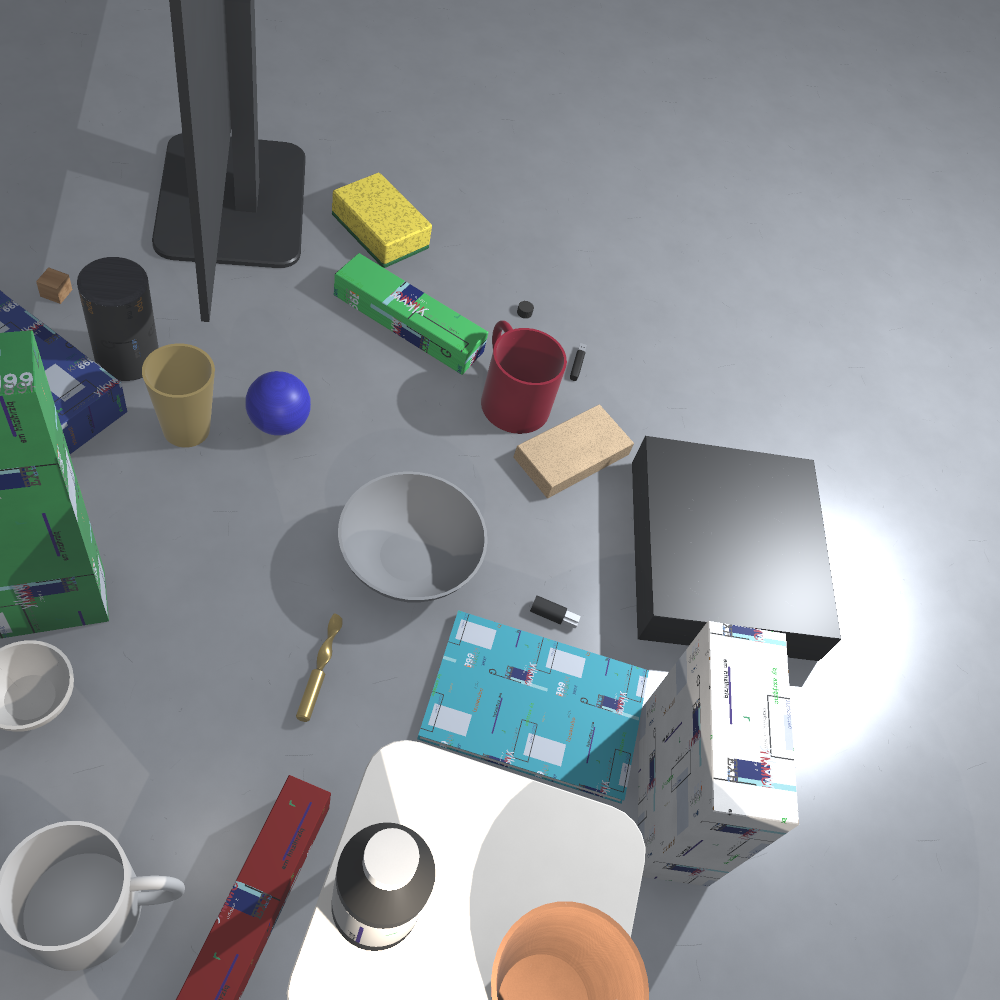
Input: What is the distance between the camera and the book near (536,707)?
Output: approximately 95.7 centimeters
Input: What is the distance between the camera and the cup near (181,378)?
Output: approximately 104.1 centimeters
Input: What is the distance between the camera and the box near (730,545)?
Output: approximately 104.4 centimeters
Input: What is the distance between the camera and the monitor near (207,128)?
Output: approximately 92.5 centimeters
